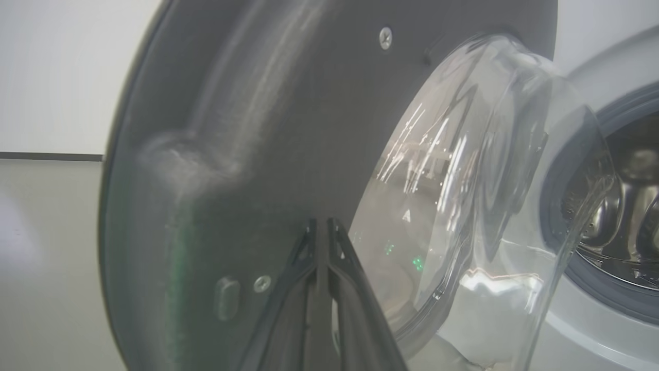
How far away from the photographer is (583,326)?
388mm

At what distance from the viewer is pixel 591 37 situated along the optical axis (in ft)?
0.981

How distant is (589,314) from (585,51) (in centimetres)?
38.9

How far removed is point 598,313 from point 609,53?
376 millimetres

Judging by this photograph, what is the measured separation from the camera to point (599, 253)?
0.365 meters

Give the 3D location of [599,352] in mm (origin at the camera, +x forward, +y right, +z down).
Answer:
(374, 424, 243)

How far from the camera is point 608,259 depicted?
359mm

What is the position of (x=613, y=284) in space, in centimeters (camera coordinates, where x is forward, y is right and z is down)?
(35.6, 42.2, 12.7)

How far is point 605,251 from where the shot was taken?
1.185 ft

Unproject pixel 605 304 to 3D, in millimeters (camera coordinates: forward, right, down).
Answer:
(368, 422, 163)

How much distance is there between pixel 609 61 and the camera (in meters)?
0.292

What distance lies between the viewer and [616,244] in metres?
0.351

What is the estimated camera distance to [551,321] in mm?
417

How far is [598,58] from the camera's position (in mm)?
299
